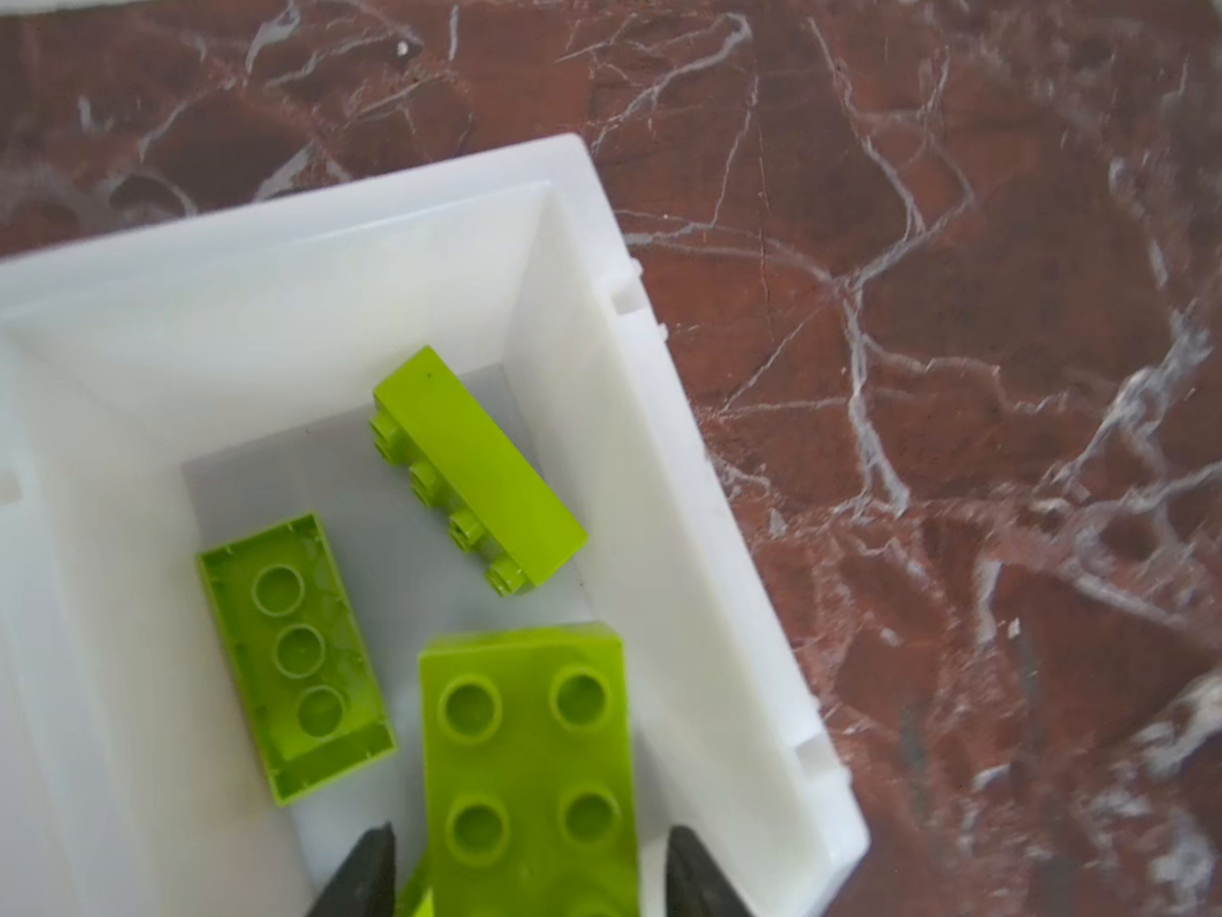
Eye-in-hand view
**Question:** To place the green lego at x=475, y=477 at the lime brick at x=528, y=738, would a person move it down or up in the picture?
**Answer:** down

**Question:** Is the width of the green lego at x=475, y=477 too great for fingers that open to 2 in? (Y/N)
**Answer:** N

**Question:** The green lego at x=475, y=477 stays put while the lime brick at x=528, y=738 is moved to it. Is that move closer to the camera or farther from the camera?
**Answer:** farther

